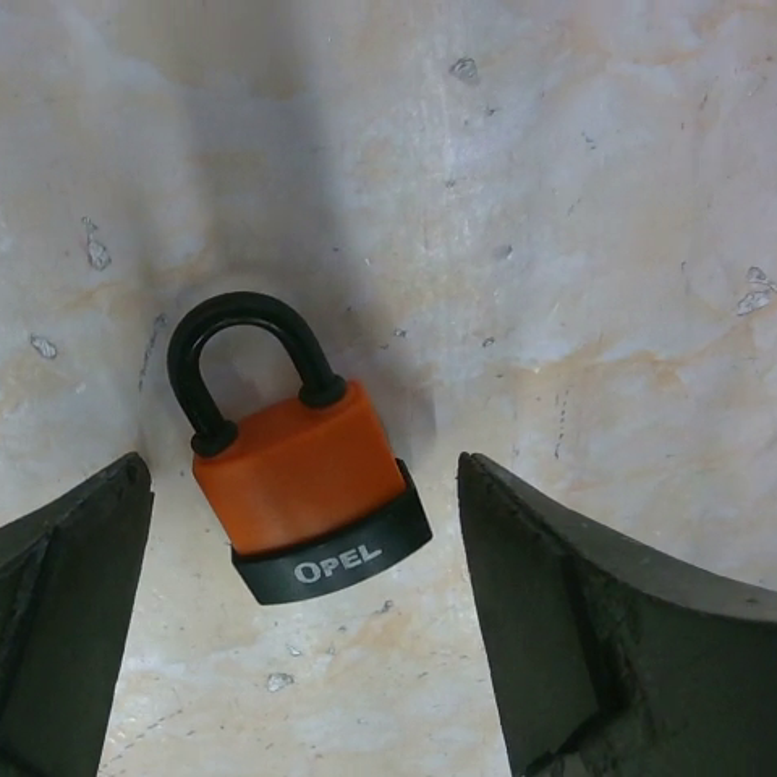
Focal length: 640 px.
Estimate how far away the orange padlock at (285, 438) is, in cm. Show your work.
True span ≈ 7.2 cm
Endpoints: (222, 295), (350, 583)
Span in pixels = √((350 - 222)² + (583 - 295)²) = 315 px
Depth = focal length · true span / span in pixels = 640 · 7.2 / 315 = 14.6 cm
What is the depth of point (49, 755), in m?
0.089
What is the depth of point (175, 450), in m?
0.152
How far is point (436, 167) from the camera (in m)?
0.127
